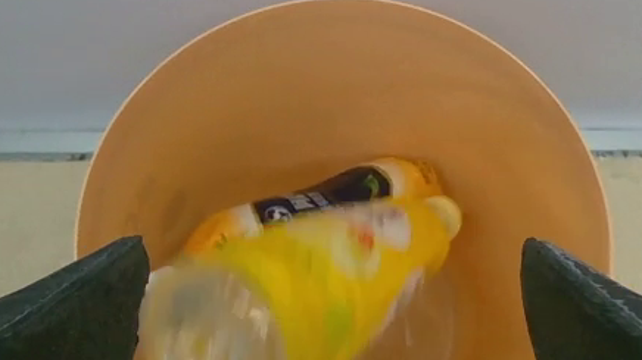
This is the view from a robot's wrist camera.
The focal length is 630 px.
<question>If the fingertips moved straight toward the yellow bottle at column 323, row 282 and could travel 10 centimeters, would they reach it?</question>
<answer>no</answer>
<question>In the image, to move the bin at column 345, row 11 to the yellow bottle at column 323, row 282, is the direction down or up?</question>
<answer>down</answer>
